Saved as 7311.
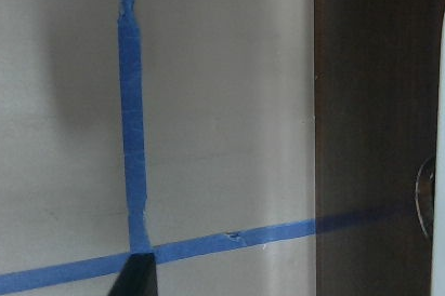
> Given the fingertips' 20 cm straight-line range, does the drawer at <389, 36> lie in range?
Yes.
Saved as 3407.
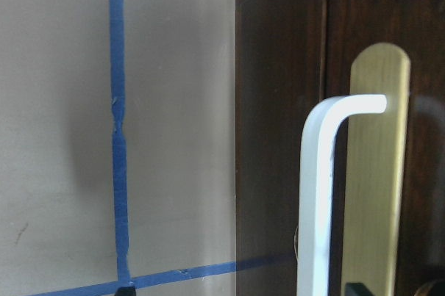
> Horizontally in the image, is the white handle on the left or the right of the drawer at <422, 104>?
left
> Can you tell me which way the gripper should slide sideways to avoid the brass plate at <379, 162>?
left
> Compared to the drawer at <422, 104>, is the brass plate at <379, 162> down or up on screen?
down
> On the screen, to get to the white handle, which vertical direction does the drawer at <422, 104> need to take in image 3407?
down
